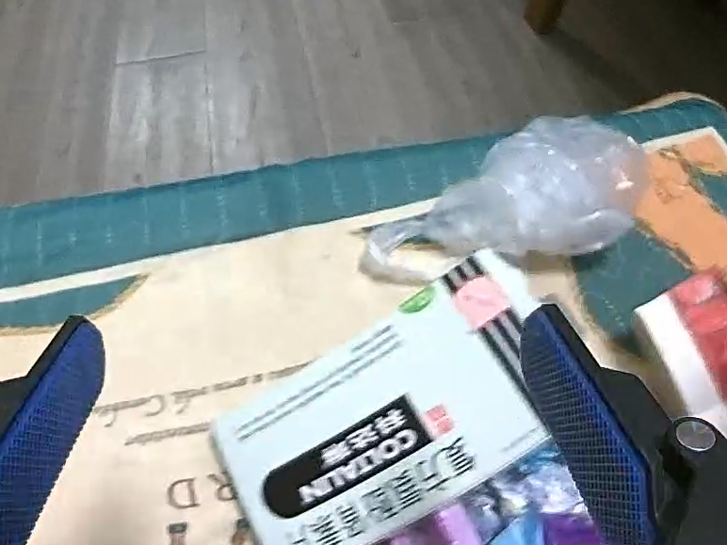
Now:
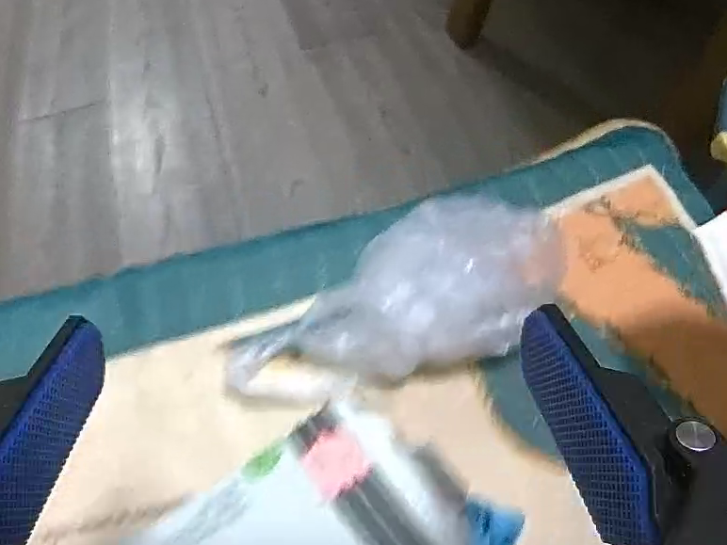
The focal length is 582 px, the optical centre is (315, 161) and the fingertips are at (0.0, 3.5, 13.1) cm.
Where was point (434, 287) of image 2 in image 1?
[545, 182]
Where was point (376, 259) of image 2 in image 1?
[497, 159]
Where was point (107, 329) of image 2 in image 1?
[253, 217]
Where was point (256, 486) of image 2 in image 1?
[407, 326]
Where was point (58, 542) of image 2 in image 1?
[191, 401]
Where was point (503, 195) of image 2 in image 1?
[598, 120]
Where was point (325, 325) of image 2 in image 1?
[451, 214]
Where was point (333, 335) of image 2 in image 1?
[458, 222]
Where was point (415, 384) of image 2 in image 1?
[520, 273]
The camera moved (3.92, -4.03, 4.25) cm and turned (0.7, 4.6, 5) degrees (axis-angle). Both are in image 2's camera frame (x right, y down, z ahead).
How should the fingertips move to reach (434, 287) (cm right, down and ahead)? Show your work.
Same point in image 1: (545, 182)
Lens distortion: small
Corrected for the turn = (545, 182) rotated by (-0.7, -4.6, -5) degrees = (494, 171)
Shift in y = 171 - 287 = -116 px
Pixels from centre = 171 - 161 = 10 px
Depth = (focal length · move down - pixels from centre · move ahead) / shift = (582 · (-4.03) - 10 · 4.25) / (-116) = (-2345.46 - 42.5) / (-116) = -2387.96 / (-116) = 20.6 cm
Right of the camera ≈ 4.4 cm
Down from the camera ≈ 4.6 cm
From the fingertips = (right, down, depth) - fingertips = (4.4, 4.6, 20.6) - (0.0, 3.5, 13.1) = (4.4, 1.1, 7.5) cm
Is that point where the fingertips would close? no
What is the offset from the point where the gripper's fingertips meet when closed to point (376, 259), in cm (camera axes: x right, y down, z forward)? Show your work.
Same point in image 1: (497, 159)
Lens distortion: small
Corrected for the turn = (497, 159) rotated by (-0.7, -4.6, -5) degrees = (446, 153)
Shift in y = 153 - 259 = -106 px
Pixels from centre = 153 - 161 = -8 px
Depth = (focal length · move down - pixels from centre · move ahead) / shift = (582 · (-4.03) - (-8) · 4.25) / (-106) = (-2345.46 - (-34)) / (-106) = -2311.46 / (-106) = 21.8 cm
Right of the camera = (x - centre x) · depth / focal length = (376 - 315) · 21.8 / 582 = 2.3 cm
Down from the camera = (y - centre y) · depth / focal length = (259 - 161) · 21.8 / 582 = 3.7 cm
From the fingertips = (right, down, depth) - fingertips = (2.3, 3.7, 21.8) - (0.0, 3.5, 13.1) = (2.3, 0.2, 8.7) cm
Is that point where the fingertips would close? no
